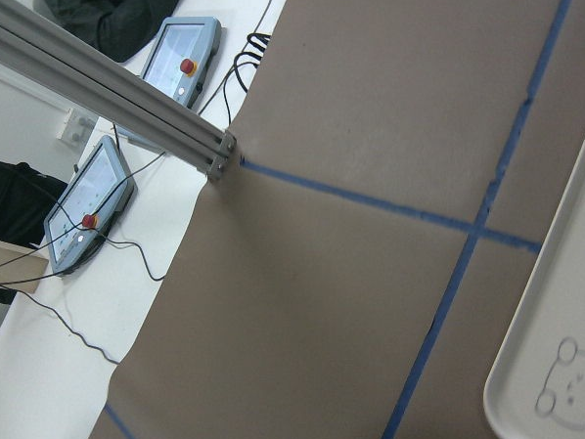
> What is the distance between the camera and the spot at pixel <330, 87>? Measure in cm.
59.4 cm
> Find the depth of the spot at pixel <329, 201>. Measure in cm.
53.5 cm
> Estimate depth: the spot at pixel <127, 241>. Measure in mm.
968 mm
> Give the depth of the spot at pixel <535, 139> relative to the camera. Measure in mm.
415 mm
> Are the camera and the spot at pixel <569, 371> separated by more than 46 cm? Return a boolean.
false
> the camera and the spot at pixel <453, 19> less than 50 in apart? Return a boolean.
true
